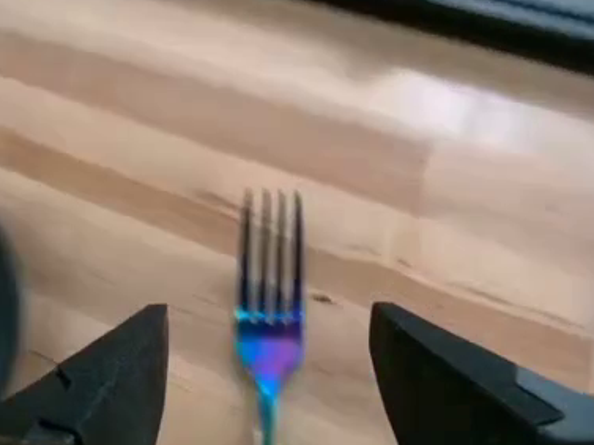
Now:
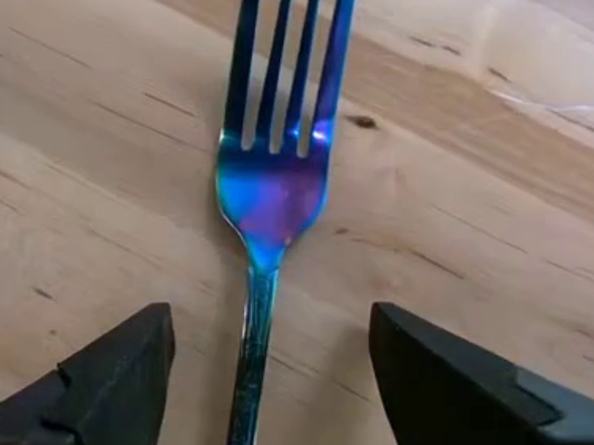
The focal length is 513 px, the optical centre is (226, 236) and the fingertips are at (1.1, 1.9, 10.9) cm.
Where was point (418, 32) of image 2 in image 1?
[350, 243]
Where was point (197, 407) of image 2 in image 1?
out of view
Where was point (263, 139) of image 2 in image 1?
[262, 314]
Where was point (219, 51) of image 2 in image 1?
[231, 266]
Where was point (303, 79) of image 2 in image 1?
[283, 277]
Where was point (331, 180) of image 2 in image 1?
[307, 337]
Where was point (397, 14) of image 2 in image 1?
[336, 234]
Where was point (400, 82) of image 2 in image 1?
[343, 274]
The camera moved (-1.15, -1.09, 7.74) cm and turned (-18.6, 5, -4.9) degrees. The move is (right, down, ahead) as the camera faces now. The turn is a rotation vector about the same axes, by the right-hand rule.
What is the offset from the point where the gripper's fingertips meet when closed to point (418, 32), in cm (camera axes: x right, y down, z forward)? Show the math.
Match in image 1: (350, 243)
Lens distortion: small
Corrected for the turn = (350, 243) rotated by (18.6, -5, 4.9) degrees = (314, 82)
Shift in x = 314 - 418 = -104 px
Pixels from centre = 314 - 226 = 88 px
Depth = (focal length * move right - pixels from centre * move ahead) / shift = (513 * (-1.15) - 88 * 7.74) / (-104) = (-589.95 - 681.12) / (-104) = -1271.07 / (-104) = 12.2 cm
Right of the camera = (x - centre x) * depth / focal length = (418 - 226) * 12.2 / 513 = 4.6 cm
Down from the camera = (y - centre y) * depth / focal length = (32 - 236) * 12.2 / 513 = -4.9 cm
Offset = (right, down, depth) - fingertips = (4.6, -4.9, 12.2) - (1.1, 1.9, 10.9) = (3.5, -6.8, 1.3) cm
Would the fingertips close on that exact spot? no
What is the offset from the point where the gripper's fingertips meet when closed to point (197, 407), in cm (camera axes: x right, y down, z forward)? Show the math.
Match in image 1: out of view, so can't triangulate
Estimated depth ~ 11.0 cm
Right of the camera = (x - centre x) * depth / focal length = (197 - 226) * 11.0 / 513 = -0.6 cm
Down from the camera = (y - centre y) * depth / focal length = (407 - 236) * 11.0 / 513 = 3.7 cm
Offset = (right, down, depth) - fingertips = (-0.6, 3.7, 11.0) - (1.1, 1.9, 10.9) = (-1.7, 1.8, 0.1) cm
Would the fingertips close on that exact spot? maybe
